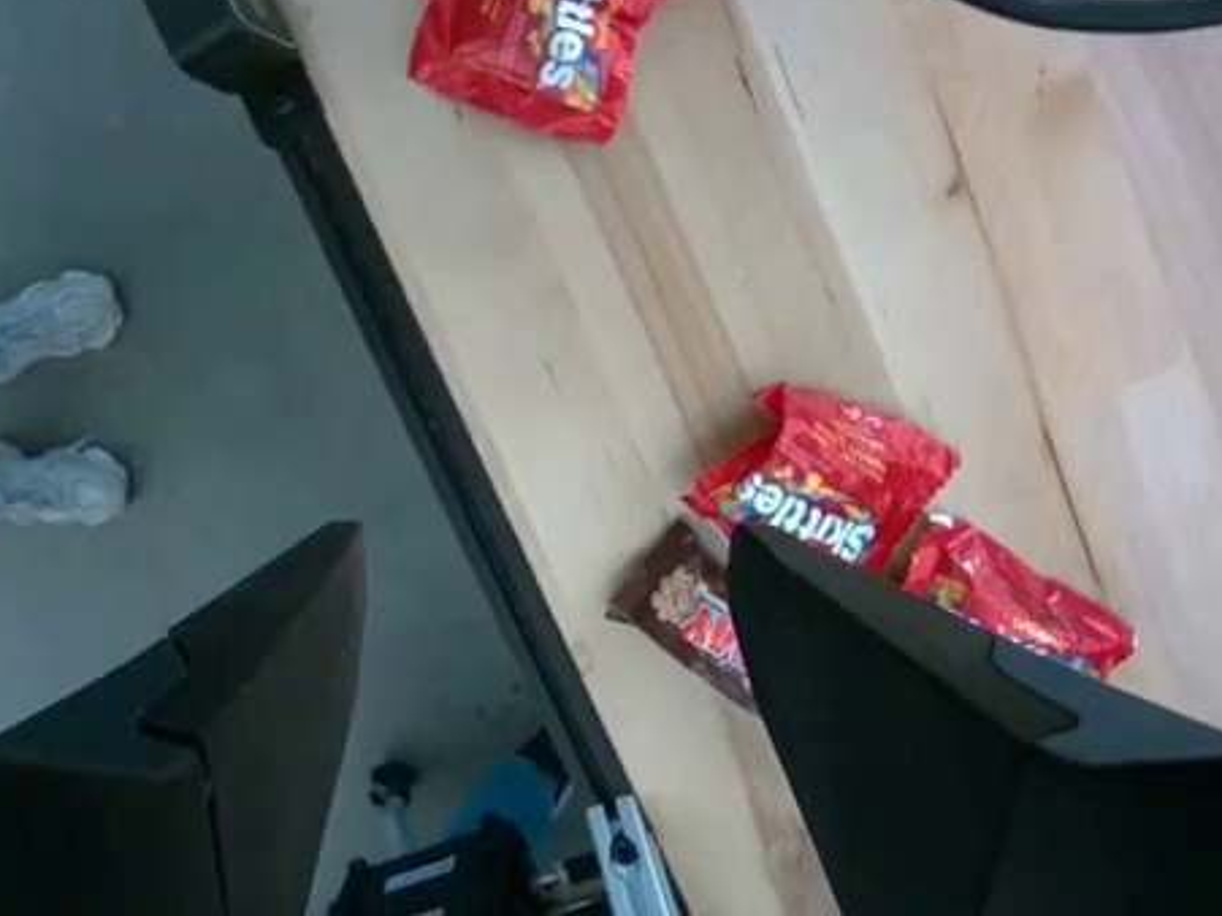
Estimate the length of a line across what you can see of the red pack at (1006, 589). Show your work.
Physical size ~ 8.1 cm
Edges: (916, 546), (1131, 650)
Size in pixels = sqrt((1131 - 916)**2 + (650 - 546)**2) = 239 px
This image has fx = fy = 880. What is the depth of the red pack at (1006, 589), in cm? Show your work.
Depth = focal length * physical size / size in pixels = 880 * 8.1 / 239 = 29.8 cm
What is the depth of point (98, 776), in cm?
4.7
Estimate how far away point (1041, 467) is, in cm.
29.7
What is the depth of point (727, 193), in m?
0.296
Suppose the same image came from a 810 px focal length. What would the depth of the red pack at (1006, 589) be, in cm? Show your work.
Depth = focal length * physical size / size in pixels = 810 * 8.1 / 239 = 27.5 cm
